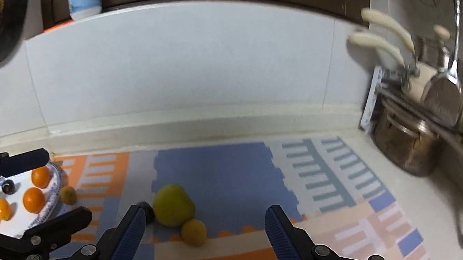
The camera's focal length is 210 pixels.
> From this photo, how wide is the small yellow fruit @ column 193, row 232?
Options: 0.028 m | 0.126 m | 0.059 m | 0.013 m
0.028 m
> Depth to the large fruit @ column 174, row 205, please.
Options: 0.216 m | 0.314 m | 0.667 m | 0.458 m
0.216 m
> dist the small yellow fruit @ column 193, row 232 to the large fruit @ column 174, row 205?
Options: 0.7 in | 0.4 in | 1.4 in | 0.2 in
1.4 in
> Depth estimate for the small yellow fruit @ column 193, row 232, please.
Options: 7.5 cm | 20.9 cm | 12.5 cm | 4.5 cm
20.9 cm
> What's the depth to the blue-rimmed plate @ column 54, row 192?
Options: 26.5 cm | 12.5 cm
26.5 cm
